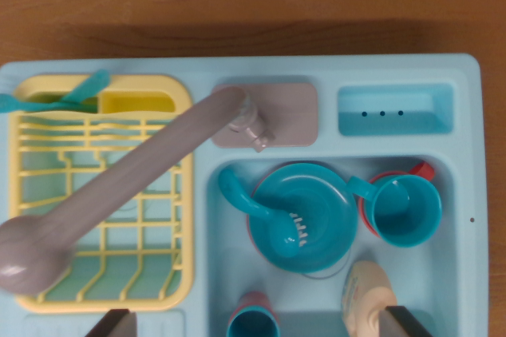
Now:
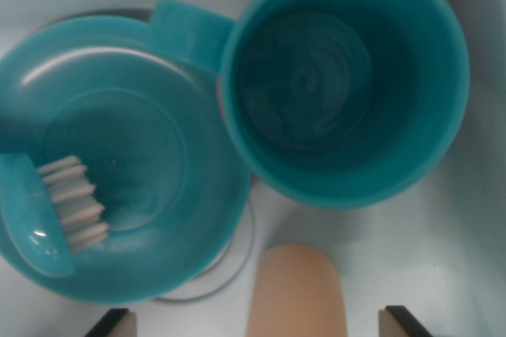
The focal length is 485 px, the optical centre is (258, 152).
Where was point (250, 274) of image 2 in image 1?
[345, 271]
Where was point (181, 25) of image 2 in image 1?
[363, 186]
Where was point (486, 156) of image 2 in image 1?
[444, 238]
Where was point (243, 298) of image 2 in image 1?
[341, 281]
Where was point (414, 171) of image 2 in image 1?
[422, 239]
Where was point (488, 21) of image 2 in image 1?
[450, 196]
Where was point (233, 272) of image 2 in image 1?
[339, 269]
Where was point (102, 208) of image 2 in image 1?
[307, 234]
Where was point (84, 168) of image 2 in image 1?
[301, 219]
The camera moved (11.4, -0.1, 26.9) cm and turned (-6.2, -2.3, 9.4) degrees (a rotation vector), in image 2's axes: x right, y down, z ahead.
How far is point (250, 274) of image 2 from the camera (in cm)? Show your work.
Same point in image 1: (345, 271)
Lens distortion: small
Without the rotation = (345, 271) rotated by (6.2, 2.3, -9.4) degrees = (377, 201)
Shift in x = 377 - 250 = 127 px
Pixels from centre = 377 - 258 = 119 px
Depth = (focal length * move right - pixels from centre * move ahead) / shift = (485 * 11.4 - 119 * 26.9) / 127 = (5529 - 3201.1) / 127 = 2327.9 / 127 = 18.3 cm
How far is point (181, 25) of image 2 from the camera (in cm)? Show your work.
Same point in image 1: (363, 186)
Lens distortion: small
Without the rotation = (363, 186) rotated by (6.2, 2.3, -9.4) degrees = (383, 114)
Shift in x = 383 - 181 = 202 px
Pixels from centre = 383 - 258 = 125 px
Depth = (focal length * move right - pixels from centre * move ahead) / shift = (485 * 11.4 - 125 * 26.9) / 202 = (5529 - 3362.5) / 202 = 2166.5 / 202 = 10.7 cm
